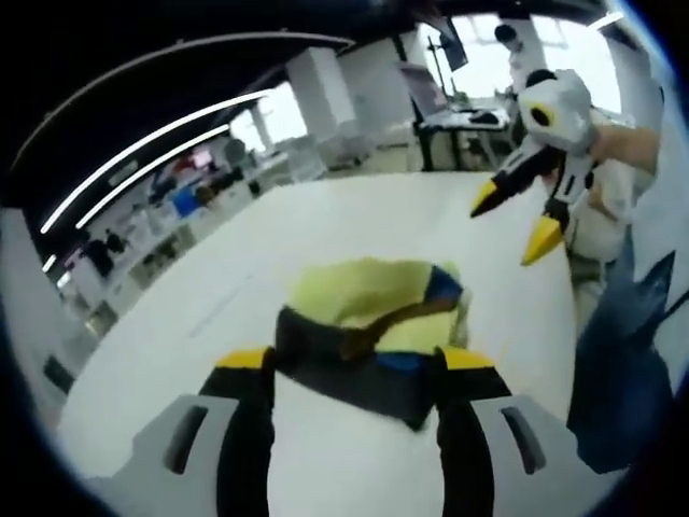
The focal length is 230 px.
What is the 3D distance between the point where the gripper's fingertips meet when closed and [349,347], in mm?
119

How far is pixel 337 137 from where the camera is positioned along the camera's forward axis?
10.609 feet

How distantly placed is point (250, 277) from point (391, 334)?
0.359 metres

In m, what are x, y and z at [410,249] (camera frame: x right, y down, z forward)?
(0.100, -0.005, 0.384)

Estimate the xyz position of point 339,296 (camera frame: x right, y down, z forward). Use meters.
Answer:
(-0.014, 0.049, 0.250)

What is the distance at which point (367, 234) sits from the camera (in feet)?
1.528

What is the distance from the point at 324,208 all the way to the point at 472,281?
0.480m

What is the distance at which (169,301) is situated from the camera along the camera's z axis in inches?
19.93

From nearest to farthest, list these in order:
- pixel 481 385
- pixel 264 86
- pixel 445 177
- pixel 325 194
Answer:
pixel 481 385 < pixel 445 177 < pixel 325 194 < pixel 264 86

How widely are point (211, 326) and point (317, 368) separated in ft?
0.862

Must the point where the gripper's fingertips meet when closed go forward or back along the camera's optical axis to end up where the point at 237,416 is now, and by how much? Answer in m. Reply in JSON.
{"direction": "back", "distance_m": 0.070}

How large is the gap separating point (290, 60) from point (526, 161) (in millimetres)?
4837

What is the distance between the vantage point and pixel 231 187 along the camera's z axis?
2.126 metres

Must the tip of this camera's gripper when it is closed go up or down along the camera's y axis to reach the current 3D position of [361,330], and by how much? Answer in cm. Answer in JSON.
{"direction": "down", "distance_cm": 3.2}

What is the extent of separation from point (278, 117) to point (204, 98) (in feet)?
6.084

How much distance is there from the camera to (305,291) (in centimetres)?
27.6

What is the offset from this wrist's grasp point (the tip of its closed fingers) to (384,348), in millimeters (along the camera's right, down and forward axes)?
(36, 49, 97)

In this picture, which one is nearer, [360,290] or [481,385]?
[481,385]

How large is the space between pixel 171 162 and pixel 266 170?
3.229 metres

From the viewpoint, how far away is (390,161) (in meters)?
3.866

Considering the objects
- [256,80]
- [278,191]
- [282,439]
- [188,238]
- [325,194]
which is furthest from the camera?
[256,80]

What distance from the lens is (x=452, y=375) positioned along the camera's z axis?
0.256 feet

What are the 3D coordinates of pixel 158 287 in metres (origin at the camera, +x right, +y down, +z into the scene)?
(-0.727, 0.130, 0.621)

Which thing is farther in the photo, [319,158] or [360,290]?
[319,158]

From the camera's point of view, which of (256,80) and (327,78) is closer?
(327,78)

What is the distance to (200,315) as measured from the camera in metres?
0.406

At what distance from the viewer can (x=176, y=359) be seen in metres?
0.309
